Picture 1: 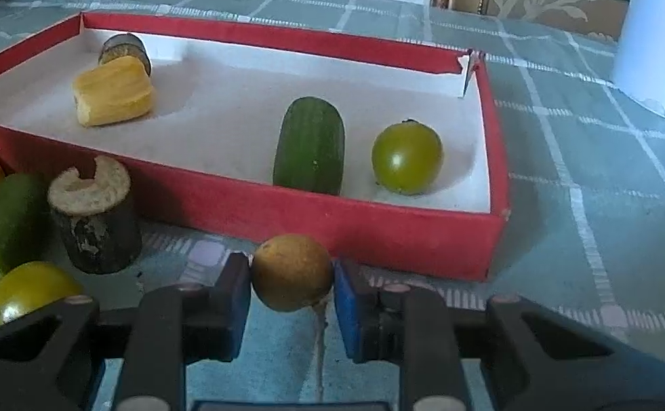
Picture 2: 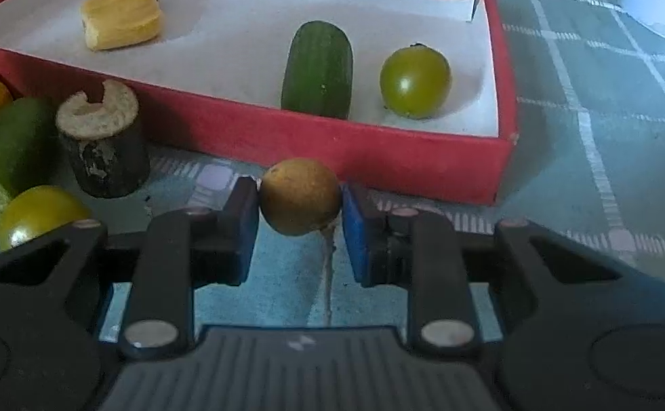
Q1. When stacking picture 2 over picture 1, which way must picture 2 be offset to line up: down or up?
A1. down

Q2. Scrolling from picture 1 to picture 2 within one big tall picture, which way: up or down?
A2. down

